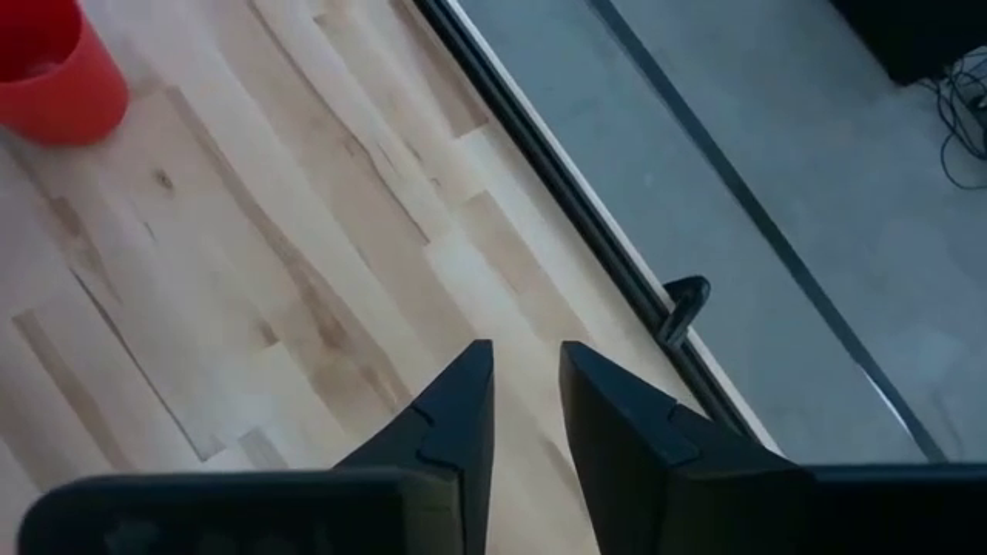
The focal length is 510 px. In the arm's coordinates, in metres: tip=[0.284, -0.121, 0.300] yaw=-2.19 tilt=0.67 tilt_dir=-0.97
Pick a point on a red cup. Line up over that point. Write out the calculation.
Red cup: at (64, 85)
Where the gripper would land: (402, 396)
Gap right in the image ≈ -0.228 m
Gap up in the image ≈ 0.184 m
Image right, in the arm's axes = (cos(yaw), sin(yaw)) = (cos(-2.19), sin(-2.19)) = (-0.580, -0.814)
Image up, in the arm's axes = (-sin(yaw), cos(yaw)) = (0.814, -0.580)
Move = gap right × image right + gap up × image up = -0.228 × (-0.580, -0.814) + 0.184 × (0.814, -0.580) = (0.282, 0.079) m
Goal = tip + move = (0.284, -0.121) + (0.282, 0.079) = (0.566, -0.042) m
Length of the move = √(0.282² + 0.079²) = 0.293 m
Lined up before the move (within 0.02 m)? 0.293 ≥ 0.02, so no
